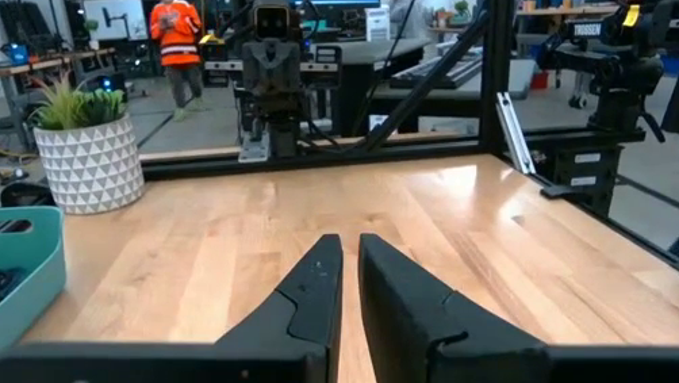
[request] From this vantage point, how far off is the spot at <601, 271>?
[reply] It's about 430 millimeters away.
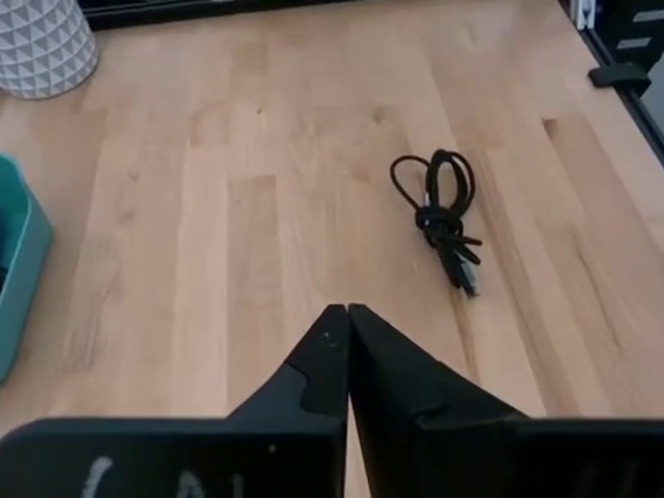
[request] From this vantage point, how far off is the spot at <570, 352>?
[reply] It's about 350 millimeters away.
